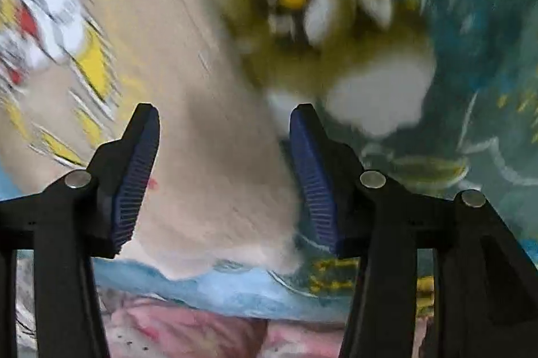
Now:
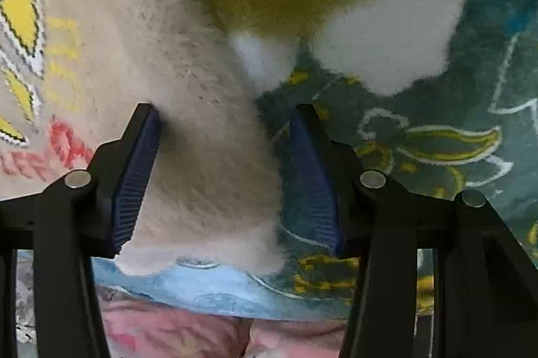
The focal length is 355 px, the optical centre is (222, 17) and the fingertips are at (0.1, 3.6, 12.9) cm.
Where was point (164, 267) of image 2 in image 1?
[201, 272]
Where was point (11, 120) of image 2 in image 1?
[76, 150]
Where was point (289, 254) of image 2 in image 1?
[306, 257]
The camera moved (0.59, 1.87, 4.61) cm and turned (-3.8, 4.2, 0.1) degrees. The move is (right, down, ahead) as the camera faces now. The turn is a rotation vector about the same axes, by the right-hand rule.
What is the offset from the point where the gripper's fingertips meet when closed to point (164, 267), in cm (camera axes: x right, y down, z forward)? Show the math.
Same point in image 1: (201, 272)
Lens distortion: too large to triangulate
Depth ≈ 18.3 cm
Right of the camera ≈ -3.7 cm
Down from the camera ≈ 16.0 cm
From the fingertips = (right, down, depth) - fingertips = (-3.7, 16.0, 18.3) - (0.1, 3.6, 12.9) = (-3.8, 12.4, 5.4) cm
Between the fingers? no
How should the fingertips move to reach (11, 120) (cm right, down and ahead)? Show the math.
Same point in image 1: (76, 150)
Lens distortion: too large to triangulate
Depth ≈ 19.1 cm
Right of the camera ≈ -13.5 cm
Down from the camera ≈ 6.6 cm
From the fingertips = (right, down, depth) - fingertips = (-13.5, 6.6, 19.1) - (0.1, 3.6, 12.9) = (-13.6, 3.0, 6.2) cm
Between the fingers? no
